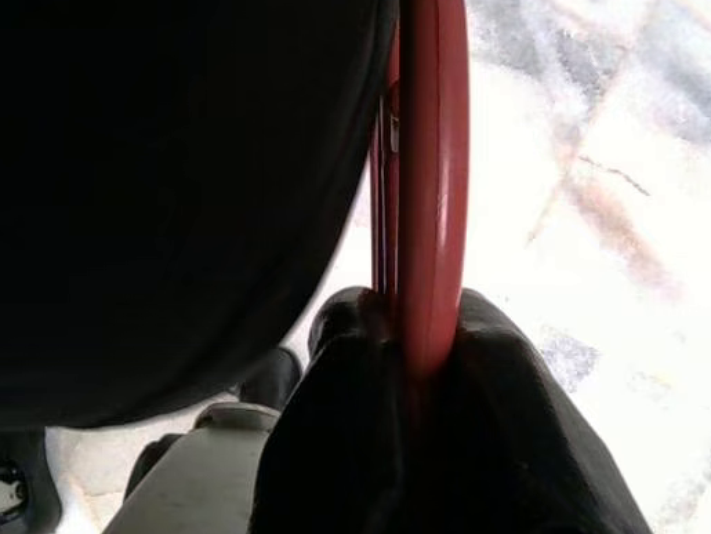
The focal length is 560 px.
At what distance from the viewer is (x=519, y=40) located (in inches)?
27.53

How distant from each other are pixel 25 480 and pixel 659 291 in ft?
2.530

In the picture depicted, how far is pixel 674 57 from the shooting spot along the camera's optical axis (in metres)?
0.715

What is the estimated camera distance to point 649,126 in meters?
0.705

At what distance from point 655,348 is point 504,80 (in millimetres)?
375

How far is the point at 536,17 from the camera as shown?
70.4 cm

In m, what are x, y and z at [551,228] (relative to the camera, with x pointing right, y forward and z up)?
(0.237, 0.684, 0.047)

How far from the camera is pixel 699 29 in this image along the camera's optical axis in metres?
0.721

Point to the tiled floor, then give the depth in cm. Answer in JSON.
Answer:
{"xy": [637, 189], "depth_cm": 69.7}

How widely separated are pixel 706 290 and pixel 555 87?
311 mm

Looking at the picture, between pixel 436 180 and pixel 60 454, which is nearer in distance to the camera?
pixel 436 180

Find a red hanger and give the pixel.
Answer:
[432,149]

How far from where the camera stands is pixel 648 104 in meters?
0.707

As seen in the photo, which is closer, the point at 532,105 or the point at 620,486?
the point at 620,486

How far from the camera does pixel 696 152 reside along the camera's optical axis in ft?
2.323

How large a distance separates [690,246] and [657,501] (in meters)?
0.311

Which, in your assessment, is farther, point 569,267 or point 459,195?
point 569,267

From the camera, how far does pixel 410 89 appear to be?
6.5 centimetres

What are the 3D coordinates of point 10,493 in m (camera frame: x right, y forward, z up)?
(-0.378, 0.590, -0.248)
